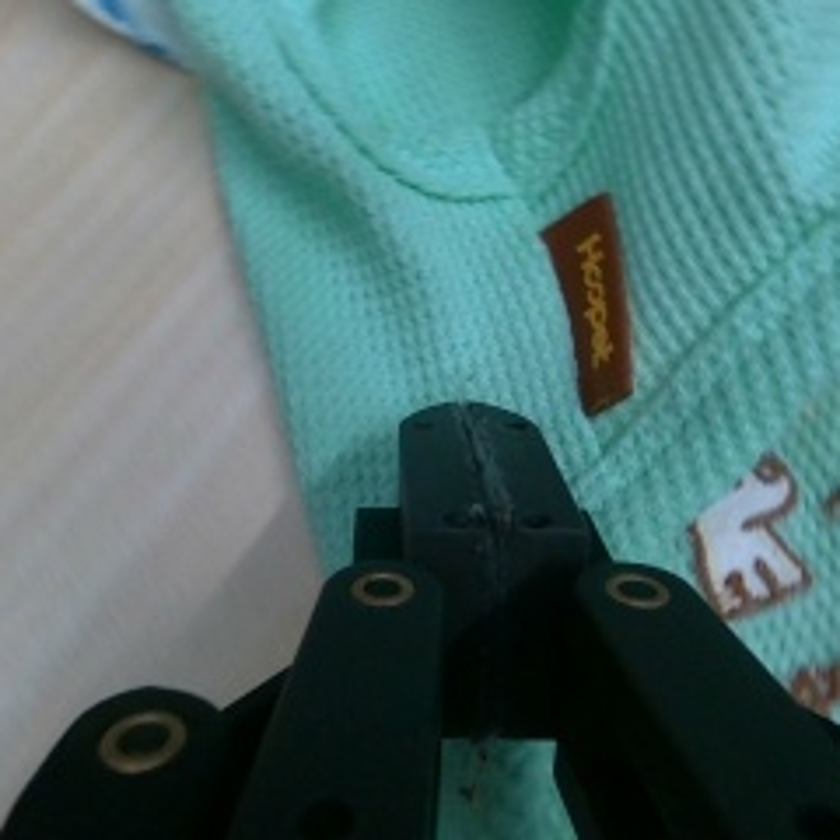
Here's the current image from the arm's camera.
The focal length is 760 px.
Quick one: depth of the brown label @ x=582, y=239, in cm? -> 10.6 centimetres
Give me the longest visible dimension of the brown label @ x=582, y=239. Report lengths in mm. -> 28 millimetres
